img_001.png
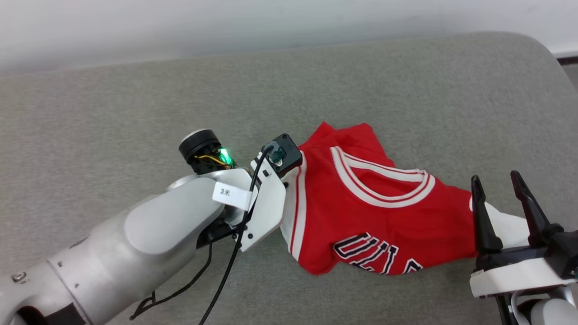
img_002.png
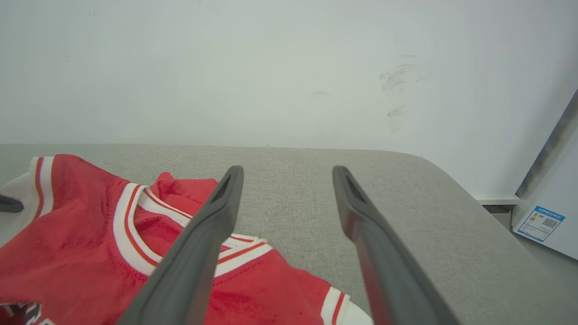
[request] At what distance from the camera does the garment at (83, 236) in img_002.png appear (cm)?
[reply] 17.5
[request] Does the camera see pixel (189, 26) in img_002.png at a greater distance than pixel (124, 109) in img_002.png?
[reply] no
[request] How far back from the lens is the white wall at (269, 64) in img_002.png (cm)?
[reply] 54.4
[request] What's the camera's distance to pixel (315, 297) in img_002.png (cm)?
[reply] 18.9
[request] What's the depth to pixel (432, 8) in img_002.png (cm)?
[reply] 48.8
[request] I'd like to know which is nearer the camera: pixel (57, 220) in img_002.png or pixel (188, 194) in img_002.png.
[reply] pixel (57, 220) in img_002.png
